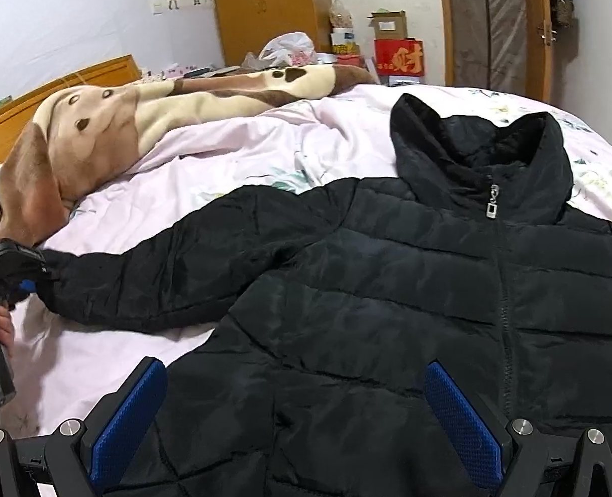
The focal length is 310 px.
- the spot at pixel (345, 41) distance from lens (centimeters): 204.5
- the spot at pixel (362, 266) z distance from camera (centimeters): 25.7
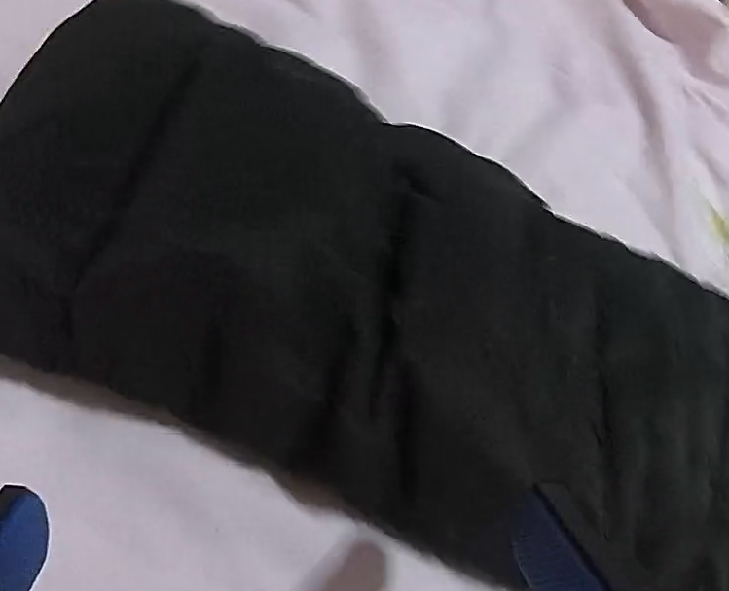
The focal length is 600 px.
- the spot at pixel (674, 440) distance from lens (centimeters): 18.9
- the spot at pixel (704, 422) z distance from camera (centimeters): 20.0
